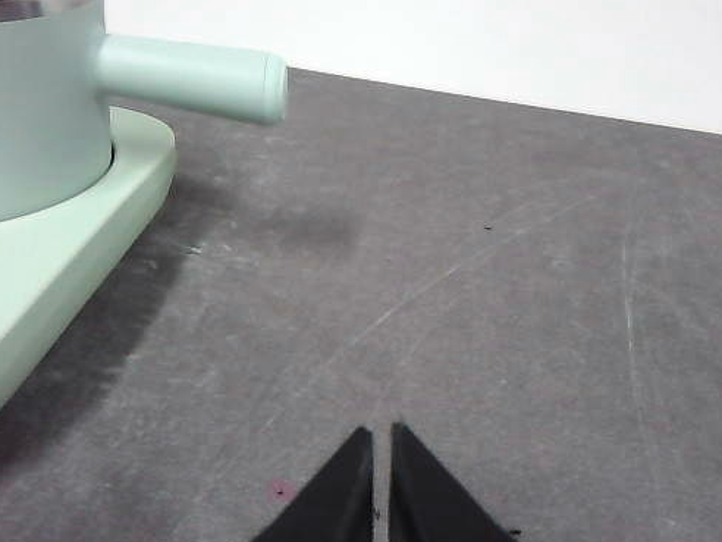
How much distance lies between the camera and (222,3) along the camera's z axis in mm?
670

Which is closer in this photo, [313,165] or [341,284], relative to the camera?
[341,284]

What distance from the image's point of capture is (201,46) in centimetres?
29.8

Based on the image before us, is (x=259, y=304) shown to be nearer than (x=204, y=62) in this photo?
No

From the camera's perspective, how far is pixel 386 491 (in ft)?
0.838

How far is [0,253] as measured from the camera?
0.261 m

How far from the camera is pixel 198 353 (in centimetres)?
31.0

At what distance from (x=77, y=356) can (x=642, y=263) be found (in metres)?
0.346

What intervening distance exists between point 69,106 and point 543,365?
0.250 metres

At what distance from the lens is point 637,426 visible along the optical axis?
0.303 meters

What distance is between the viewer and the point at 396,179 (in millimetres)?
501

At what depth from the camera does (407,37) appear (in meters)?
0.668

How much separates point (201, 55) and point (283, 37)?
413 mm

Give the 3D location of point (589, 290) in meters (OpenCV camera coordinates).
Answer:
(0.140, 0.012, 0.402)

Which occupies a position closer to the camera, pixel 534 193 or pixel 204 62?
pixel 204 62

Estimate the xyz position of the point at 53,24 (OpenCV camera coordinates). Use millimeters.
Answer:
(-119, -96, 264)

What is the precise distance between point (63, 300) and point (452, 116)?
459 millimetres

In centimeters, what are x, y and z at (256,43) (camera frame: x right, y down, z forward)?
(-10.7, -23.2, 68.7)

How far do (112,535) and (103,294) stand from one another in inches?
5.63

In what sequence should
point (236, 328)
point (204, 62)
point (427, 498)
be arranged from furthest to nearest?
point (236, 328), point (204, 62), point (427, 498)

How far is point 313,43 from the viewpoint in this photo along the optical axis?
681 millimetres

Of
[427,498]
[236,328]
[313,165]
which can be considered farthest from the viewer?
[313,165]
